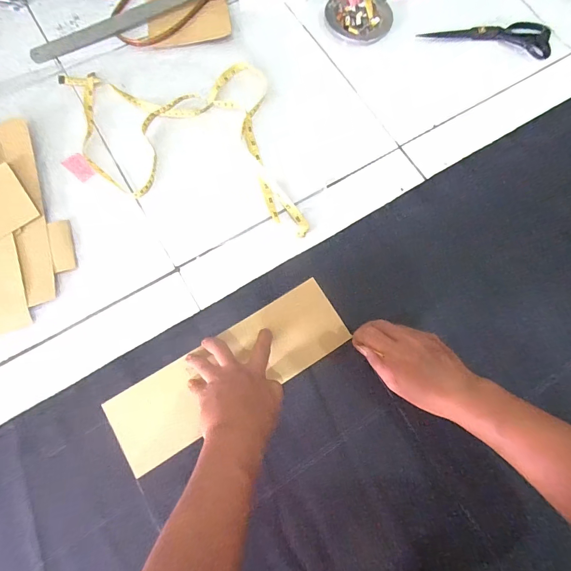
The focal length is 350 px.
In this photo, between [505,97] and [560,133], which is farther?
[505,97]

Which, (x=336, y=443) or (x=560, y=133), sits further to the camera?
(x=560, y=133)

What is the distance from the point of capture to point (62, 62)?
56.6cm

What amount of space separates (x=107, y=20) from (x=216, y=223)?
1.387ft

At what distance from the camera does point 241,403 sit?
0.36m

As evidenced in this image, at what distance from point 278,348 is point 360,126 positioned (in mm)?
378

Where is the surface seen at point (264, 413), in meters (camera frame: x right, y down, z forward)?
(-0.022, 0.130, 0.354)

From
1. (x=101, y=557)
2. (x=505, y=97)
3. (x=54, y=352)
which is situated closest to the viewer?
(x=101, y=557)

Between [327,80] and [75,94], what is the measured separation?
0.40m

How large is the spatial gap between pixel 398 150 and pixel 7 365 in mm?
632

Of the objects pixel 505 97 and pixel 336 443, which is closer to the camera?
pixel 336 443

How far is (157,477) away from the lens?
422 mm

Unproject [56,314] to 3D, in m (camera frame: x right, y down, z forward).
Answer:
(-0.305, 0.039, 0.462)

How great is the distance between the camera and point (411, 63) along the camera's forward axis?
1.946 ft

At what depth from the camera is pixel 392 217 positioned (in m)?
0.52

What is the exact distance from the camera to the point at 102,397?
43.6 cm

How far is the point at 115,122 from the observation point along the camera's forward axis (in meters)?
0.54

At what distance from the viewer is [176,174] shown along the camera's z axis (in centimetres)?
52.2

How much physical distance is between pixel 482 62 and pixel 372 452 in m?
0.66

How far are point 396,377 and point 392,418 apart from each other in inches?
3.52

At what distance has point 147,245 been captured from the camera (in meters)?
0.49

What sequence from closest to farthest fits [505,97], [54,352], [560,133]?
[54,352] → [560,133] → [505,97]

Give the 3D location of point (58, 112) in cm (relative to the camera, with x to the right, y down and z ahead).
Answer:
(-34.8, -26.5, 53.2)
